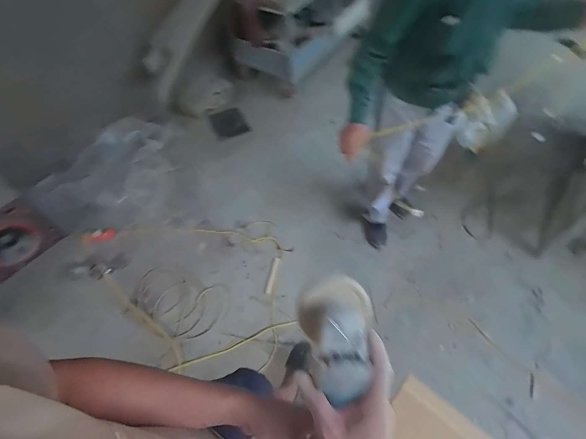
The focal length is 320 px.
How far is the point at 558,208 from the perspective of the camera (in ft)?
5.827

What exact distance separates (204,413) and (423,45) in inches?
43.17

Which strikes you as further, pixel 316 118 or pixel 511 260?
pixel 316 118

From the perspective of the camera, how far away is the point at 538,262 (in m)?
1.662

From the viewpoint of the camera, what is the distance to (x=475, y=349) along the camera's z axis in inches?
56.27

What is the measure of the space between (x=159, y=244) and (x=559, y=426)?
1.966 metres

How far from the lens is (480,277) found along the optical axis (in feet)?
5.343

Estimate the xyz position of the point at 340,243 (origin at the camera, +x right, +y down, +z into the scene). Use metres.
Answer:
(0.265, 0.134, 1.765)

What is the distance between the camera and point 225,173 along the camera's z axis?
2026 millimetres

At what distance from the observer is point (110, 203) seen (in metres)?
1.859

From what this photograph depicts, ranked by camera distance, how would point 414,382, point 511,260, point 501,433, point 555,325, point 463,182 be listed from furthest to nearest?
point 463,182 > point 511,260 > point 555,325 > point 501,433 > point 414,382

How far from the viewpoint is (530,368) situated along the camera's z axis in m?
1.361

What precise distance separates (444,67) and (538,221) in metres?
1.255

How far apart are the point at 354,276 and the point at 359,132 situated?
0.867m

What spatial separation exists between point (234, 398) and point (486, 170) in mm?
2141

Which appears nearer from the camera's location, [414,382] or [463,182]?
[414,382]

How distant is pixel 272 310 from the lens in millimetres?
1559

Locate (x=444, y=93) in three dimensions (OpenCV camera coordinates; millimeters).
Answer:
(530, -442, 1107)

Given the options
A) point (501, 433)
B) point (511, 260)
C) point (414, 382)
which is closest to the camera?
point (414, 382)

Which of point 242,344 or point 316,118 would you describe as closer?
point 242,344

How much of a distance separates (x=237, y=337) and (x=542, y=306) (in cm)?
147.3

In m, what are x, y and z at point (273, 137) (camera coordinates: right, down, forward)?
(-0.133, -0.573, 2.203)

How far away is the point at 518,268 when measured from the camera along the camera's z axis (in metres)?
1.643
